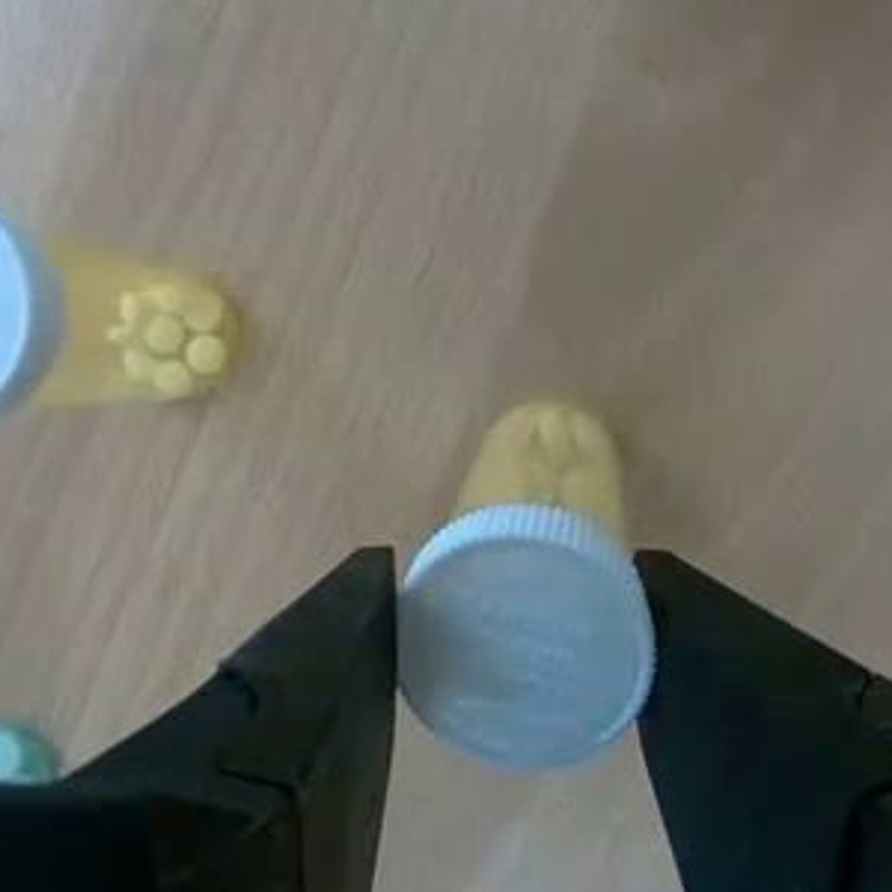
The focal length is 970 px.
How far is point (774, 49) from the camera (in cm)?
14.6
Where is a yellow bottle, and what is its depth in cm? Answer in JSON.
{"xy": [521, 616], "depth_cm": 9.1}
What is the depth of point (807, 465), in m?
0.148
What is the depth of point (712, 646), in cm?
8.0
